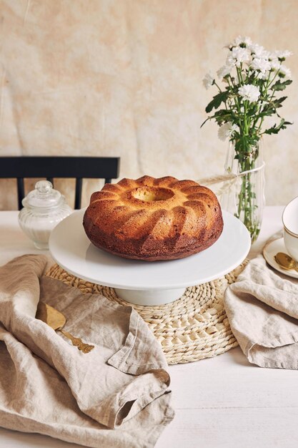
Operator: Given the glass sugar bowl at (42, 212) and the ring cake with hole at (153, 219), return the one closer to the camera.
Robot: The ring cake with hole is the nearer one.
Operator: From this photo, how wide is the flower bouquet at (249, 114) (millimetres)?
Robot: Something like 155 millimetres.
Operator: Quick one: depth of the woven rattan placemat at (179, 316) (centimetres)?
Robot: The camera is 132.0 centimetres from the woven rattan placemat at (179, 316).
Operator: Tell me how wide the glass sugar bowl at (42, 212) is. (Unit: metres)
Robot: The glass sugar bowl at (42, 212): about 0.083 metres.
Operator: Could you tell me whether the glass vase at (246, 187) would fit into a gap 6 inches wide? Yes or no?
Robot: yes
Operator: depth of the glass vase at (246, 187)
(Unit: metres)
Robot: 1.510 metres, roughly.
